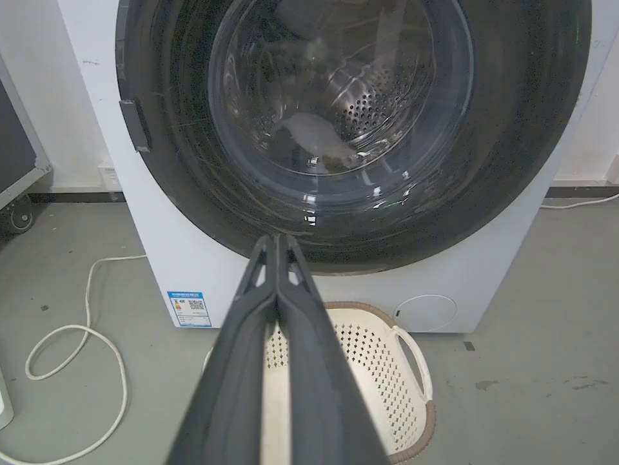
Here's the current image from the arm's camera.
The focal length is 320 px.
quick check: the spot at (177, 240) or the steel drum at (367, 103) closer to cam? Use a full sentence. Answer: Of the two, the spot at (177, 240) and the steel drum at (367, 103), the one nearest the camera is the steel drum at (367, 103).
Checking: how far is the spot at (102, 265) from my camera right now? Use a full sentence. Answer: The range from the camera to the spot at (102, 265) is 0.846 m.
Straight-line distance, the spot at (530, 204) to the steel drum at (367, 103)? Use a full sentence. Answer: The distance from the spot at (530, 204) to the steel drum at (367, 103) is 0.274 m.
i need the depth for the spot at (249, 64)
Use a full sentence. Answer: The distance from the camera to the spot at (249, 64) is 0.375 m.
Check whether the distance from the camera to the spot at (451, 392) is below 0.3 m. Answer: Nope
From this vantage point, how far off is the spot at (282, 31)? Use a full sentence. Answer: Judging by eye, the spot at (282, 31) is 0.356 m from the camera.
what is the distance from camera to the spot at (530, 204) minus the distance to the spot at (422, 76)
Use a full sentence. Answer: From the viewpoint, the spot at (530, 204) is farther than the spot at (422, 76) by approximately 0.073 m.
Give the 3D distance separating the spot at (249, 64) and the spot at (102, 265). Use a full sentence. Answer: Going straight from the spot at (249, 64) to the spot at (102, 265) covers 0.763 m.
